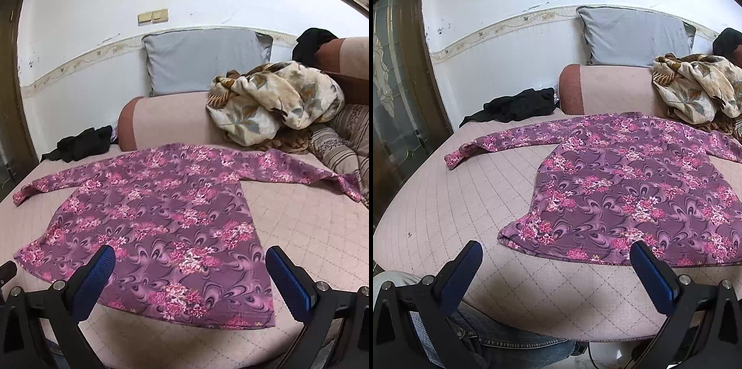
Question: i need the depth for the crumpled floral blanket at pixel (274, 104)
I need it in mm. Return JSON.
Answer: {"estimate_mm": 541}

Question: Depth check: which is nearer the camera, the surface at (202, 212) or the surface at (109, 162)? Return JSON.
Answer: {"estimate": "surface at (202, 212)"}

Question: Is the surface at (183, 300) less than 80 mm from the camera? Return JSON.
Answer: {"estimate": false}

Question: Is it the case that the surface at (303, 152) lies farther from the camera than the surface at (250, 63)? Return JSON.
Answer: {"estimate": false}

